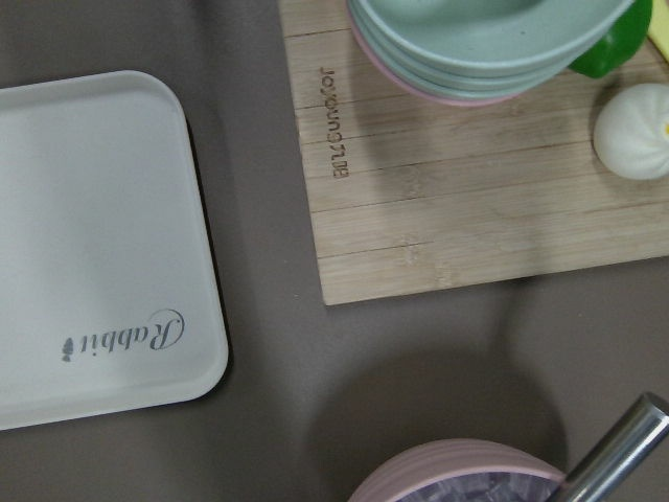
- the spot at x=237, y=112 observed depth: 32.7 centimeters
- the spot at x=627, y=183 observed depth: 33.0 centimeters
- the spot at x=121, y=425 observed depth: 34.9 centimeters
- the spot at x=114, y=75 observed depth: 31.9 centimeters
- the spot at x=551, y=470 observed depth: 26.9 centimeters
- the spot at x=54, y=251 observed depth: 33.3 centimeters
